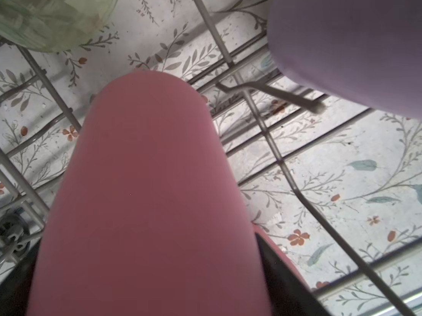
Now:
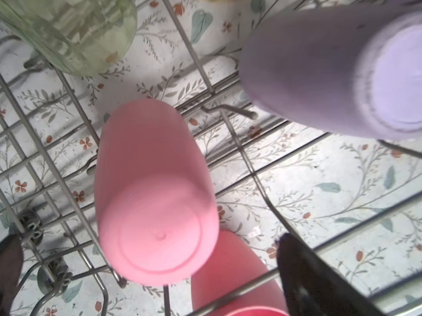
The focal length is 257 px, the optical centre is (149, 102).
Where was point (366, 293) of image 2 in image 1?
[394, 273]
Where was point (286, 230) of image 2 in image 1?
[311, 216]
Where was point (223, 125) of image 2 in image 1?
[241, 102]
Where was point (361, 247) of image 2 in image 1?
[394, 227]
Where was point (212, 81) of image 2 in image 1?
[227, 45]
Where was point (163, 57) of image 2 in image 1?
[161, 17]
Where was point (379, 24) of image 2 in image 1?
out of view
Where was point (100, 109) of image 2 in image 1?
[84, 90]
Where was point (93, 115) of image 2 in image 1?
[75, 99]
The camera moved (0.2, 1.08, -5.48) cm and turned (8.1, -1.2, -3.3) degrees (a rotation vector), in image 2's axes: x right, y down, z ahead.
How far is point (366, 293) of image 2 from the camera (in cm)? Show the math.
Match in image 1: (394, 273)
Lens distortion: small, but non-square pixels can throw off triangulation
Depth by eye ≈ 27.5 cm
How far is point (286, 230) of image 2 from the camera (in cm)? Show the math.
Match in image 1: (311, 216)
Lens distortion: small, but non-square pixels can throw off triangulation
Depth by eye ≈ 27.1 cm
